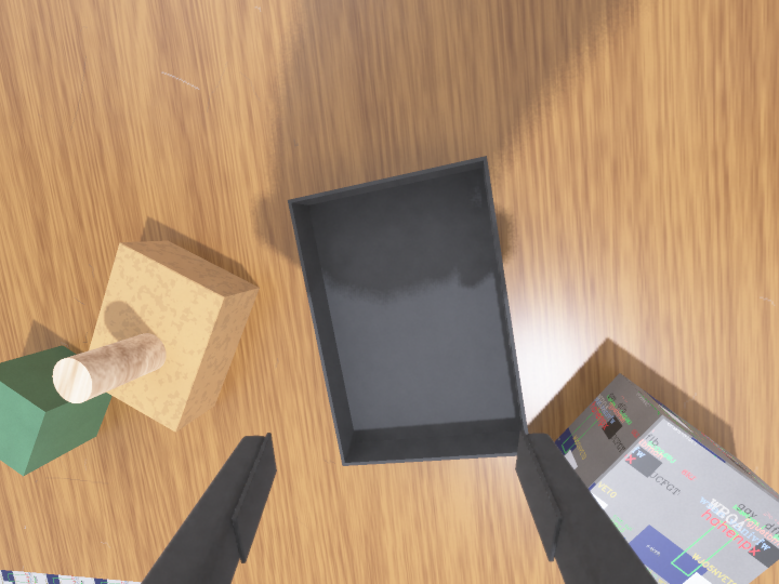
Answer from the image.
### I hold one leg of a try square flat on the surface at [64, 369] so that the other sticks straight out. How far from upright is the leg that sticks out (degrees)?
~0°

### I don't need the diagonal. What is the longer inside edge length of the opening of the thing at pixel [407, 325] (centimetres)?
~13.6 cm

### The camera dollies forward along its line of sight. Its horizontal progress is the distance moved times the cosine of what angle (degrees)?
~75°

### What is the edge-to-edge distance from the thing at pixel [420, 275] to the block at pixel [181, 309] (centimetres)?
~3.8 cm

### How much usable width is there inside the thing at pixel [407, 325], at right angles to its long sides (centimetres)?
~9.2 cm

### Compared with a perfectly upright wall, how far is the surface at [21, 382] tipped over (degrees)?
~0°

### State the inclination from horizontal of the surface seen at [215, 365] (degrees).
~90°

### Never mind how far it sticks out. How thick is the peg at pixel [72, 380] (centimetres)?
~2.0 cm

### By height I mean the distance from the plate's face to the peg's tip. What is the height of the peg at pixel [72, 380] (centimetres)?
~4.2 cm

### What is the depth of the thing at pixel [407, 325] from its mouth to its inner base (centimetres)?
~2.1 cm

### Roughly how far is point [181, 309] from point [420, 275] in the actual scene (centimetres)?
~12.3 cm

